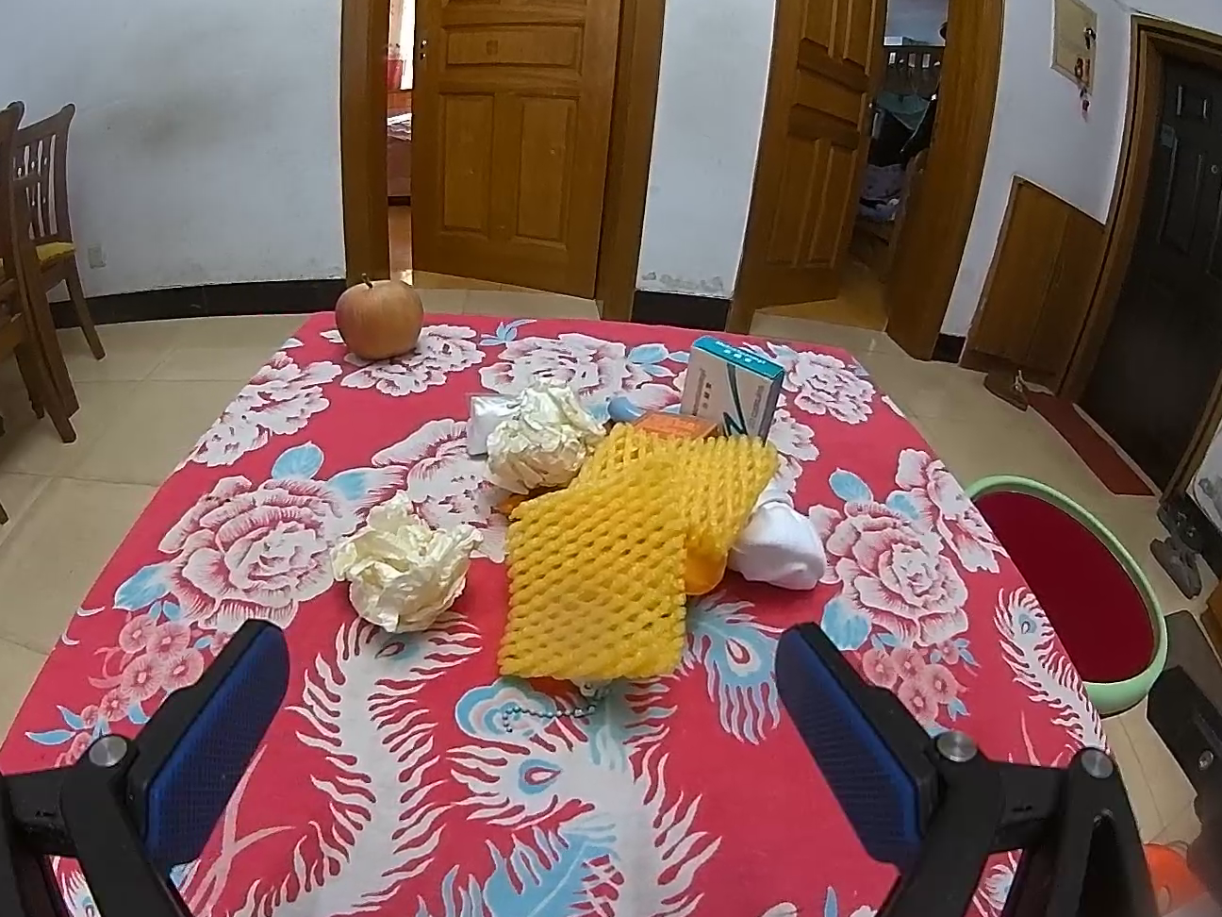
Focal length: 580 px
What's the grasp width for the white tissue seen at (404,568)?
53 mm.

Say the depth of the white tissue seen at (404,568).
224 mm.

